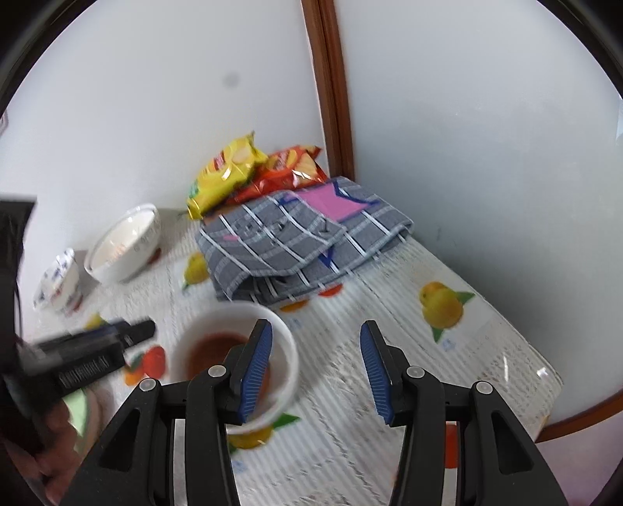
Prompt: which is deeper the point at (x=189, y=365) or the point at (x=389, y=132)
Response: point at (x=389, y=132)

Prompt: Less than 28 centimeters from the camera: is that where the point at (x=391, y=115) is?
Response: No.

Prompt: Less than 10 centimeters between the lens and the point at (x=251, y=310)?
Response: No.

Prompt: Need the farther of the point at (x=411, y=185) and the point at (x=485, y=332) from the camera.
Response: point at (x=411, y=185)

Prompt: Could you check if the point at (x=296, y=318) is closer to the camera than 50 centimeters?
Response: Yes.

